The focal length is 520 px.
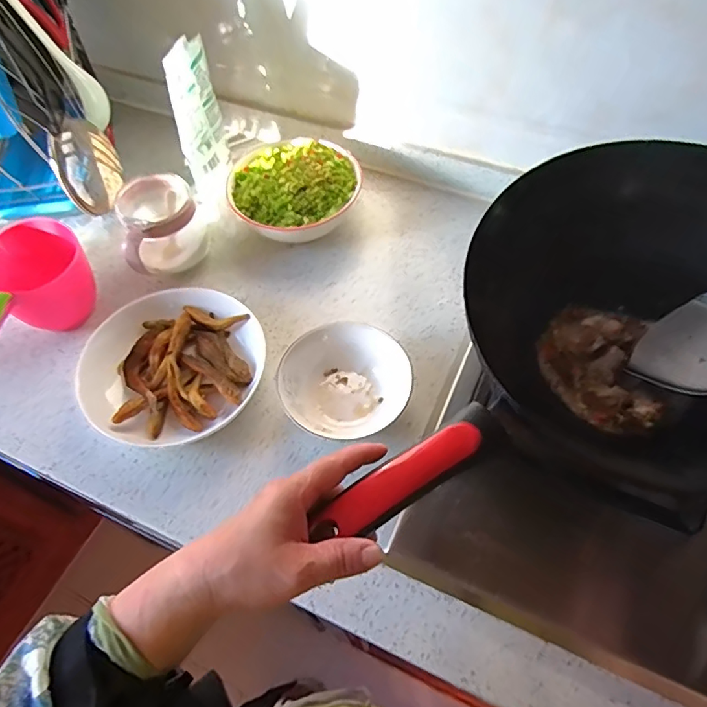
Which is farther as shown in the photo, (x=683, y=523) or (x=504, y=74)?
(x=504, y=74)

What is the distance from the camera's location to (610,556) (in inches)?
28.23

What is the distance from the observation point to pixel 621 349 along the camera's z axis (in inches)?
19.81

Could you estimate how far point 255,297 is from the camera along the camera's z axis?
646 millimetres

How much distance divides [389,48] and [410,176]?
0.538 feet

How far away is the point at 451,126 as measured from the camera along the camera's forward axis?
2.221 ft

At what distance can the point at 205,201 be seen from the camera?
0.74 meters

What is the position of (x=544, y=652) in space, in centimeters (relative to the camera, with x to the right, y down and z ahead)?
(16.1, 25.3, 43.0)

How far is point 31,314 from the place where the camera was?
1.858 feet

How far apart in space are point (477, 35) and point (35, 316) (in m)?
0.58

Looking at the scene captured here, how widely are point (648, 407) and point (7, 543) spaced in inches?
44.89

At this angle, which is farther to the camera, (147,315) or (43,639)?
(147,315)

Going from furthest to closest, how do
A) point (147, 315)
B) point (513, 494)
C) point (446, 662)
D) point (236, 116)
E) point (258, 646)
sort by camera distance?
1. point (258, 646)
2. point (236, 116)
3. point (147, 315)
4. point (513, 494)
5. point (446, 662)

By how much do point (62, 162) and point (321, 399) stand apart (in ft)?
1.41

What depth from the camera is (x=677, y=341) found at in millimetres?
466

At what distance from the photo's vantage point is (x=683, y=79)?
522mm

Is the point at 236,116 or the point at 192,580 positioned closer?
the point at 192,580

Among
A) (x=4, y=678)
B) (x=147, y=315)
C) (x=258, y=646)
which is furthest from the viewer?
(x=258, y=646)

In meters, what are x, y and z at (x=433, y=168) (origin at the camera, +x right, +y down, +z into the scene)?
(0.111, -0.256, 0.720)

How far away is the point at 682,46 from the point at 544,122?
0.506 ft

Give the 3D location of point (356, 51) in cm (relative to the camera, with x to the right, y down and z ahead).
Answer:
(0.3, -38.1, 66.0)

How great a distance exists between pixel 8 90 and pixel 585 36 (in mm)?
638

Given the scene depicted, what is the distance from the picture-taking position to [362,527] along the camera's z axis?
12.16 inches
